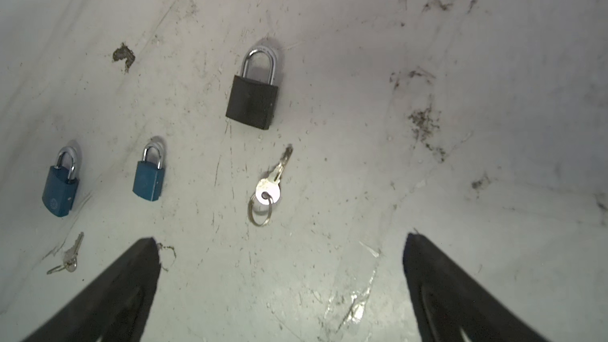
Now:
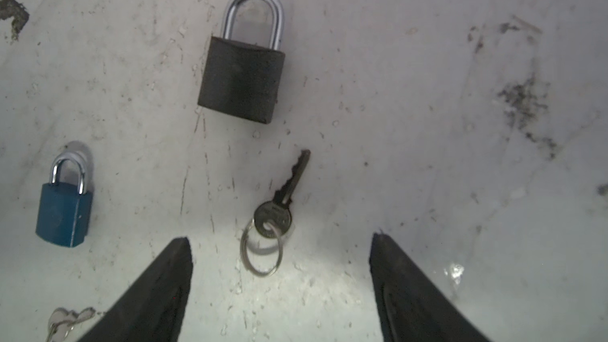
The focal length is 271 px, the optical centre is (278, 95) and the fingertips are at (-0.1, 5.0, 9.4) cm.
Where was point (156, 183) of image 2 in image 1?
[201, 165]
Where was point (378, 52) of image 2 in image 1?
[334, 87]
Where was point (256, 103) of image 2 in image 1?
[258, 117]
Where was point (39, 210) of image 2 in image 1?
[135, 177]
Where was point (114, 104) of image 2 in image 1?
[180, 114]
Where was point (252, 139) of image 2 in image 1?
[258, 139]
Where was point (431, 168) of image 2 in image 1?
[365, 164]
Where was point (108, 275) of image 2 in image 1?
[171, 222]
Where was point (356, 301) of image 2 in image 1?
[318, 250]
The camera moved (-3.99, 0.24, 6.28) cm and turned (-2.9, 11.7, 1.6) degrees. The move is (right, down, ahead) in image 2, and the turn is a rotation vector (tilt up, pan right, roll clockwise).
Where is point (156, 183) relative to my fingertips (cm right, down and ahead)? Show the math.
Match in image 1: (201, 165)
Lens distortion: small
Without the rotation = (201, 165) rotated by (2.9, -11.7, -1.6) degrees = (140, 159)
Shift in y = 159 - 183 = -24 px
Pixels from centre = 159 - 95 = 64 px
Depth = (focal length * move down - pixels from centre * move ahead) / shift = (271 * 0.24 - 64 * 6.28) / (-24) = (65.04 - 401.92) / (-24) = -336.88 / (-24) = 14.0 cm
Right of the camera: about -6.3 cm
Down from the camera: about 4.3 cm
Offset = (right, down, depth) - fingertips = (-6.3, 4.3, 14.0) - (-0.1, 5.0, 9.4) = (-6.2, -0.7, 4.6) cm
Between the fingers? no
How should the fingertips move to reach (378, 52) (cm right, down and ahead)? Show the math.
Match in image 1: (334, 87)
Lens distortion: small
Without the rotation = (334, 87) rotated by (2.9, -11.7, -1.6) degrees = (278, 73)
Shift in x = 278 - 378 = -100 px
Pixels from centre = 278 - 278 = 0 px
Depth = (focal length * move right - pixels from centre * move ahead) / shift = (271 * (-3.99) - 0 * 6.28) / (-100) = (-1081.29 - 0) / (-100) = -1081.29 / (-100) = 10.8 cm
Right of the camera = (x - centre x) * depth / focal length = (378 - 278) * 10.8 / 271 = 4.0 cm
Down from the camera = (y - centre y) * depth / focal length = (52 - 95) * 10.8 / 271 = -1.7 cm
Offset = (right, down, depth) - fingertips = (4.0, -1.7, 10.8) - (-0.1, 5.0, 9.4) = (4.1, -6.7, 1.4) cm
Between the fingers? no
